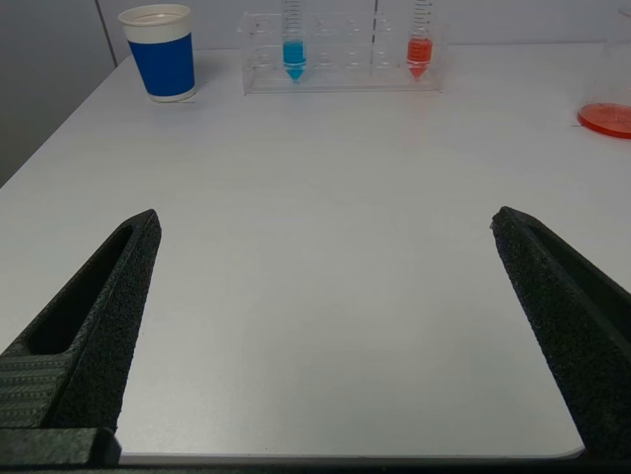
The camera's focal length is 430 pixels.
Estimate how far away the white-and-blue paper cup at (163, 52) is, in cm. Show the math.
Physical size ≈ 6.5 cm
Endpoints: (133, 55), (193, 51)
Size in the image = √((193 − 133)² + (55 − 51)²) = 60 px
Distance = focal length × physical size ÷ size in the image = 430 × 6.5 ÷ 60 = 46.6 cm
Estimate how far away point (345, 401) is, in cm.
22.1
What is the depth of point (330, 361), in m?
0.239
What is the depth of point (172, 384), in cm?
23.2
